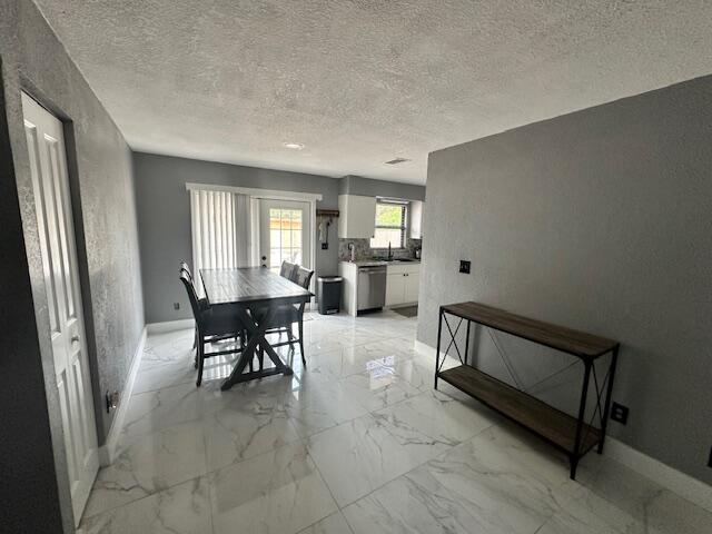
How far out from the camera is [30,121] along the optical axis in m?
1.12

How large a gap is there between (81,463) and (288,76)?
225cm

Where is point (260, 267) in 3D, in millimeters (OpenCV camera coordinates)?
(-1341, 8, 4098)

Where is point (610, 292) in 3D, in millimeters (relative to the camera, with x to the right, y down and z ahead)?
(1588, 156, 1815)

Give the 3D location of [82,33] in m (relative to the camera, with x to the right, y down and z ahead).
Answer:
(-1.18, -1.01, 1.26)

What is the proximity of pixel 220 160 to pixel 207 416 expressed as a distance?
3.02 metres

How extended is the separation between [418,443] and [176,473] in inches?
57.7

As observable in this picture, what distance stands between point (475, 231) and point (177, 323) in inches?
150

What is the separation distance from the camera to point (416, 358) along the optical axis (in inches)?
126

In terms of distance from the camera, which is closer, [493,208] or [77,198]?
[77,198]

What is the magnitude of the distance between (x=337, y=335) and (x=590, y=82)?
3.31 m

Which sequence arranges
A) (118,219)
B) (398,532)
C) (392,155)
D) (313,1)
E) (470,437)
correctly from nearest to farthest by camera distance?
(313,1) < (398,532) < (470,437) < (118,219) < (392,155)

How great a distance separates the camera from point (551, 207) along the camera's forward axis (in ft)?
6.88

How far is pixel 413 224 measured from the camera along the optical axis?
5730 mm

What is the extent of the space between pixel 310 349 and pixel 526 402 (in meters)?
2.15

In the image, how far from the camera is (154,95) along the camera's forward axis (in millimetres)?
1871

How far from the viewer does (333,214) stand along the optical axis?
15.8 feet

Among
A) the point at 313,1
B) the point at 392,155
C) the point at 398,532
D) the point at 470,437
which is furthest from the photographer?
the point at 392,155

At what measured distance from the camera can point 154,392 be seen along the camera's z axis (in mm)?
2428

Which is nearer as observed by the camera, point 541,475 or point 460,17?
point 460,17

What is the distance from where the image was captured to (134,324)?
2812 millimetres

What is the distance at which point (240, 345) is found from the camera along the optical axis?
3301 millimetres

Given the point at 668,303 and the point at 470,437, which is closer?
the point at 668,303
